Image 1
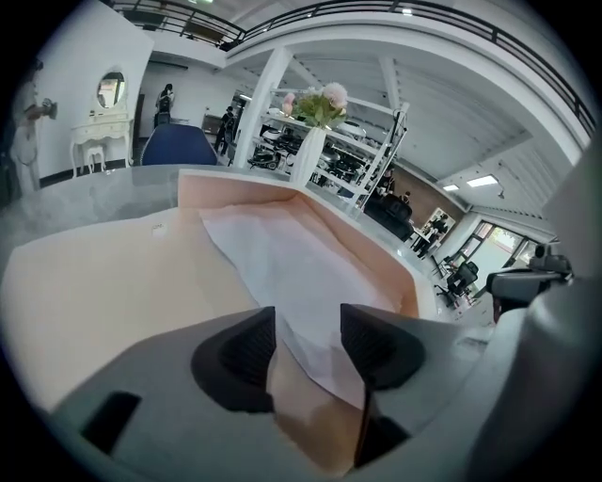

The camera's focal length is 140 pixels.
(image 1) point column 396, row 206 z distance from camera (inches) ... 43.8
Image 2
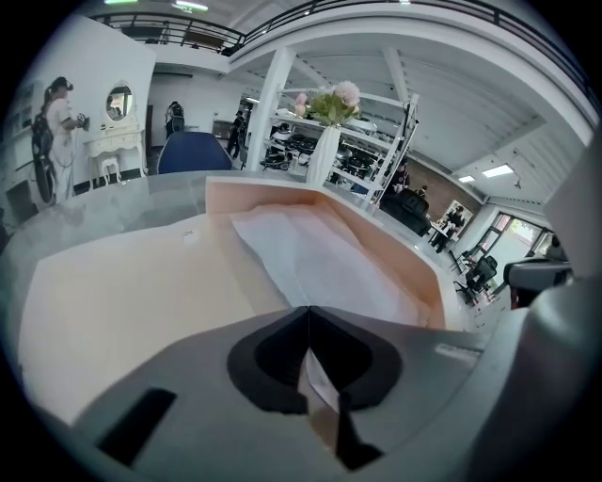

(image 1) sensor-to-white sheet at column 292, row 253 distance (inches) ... 7.0
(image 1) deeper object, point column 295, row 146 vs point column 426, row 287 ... point column 295, row 146
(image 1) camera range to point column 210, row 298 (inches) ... 4.0
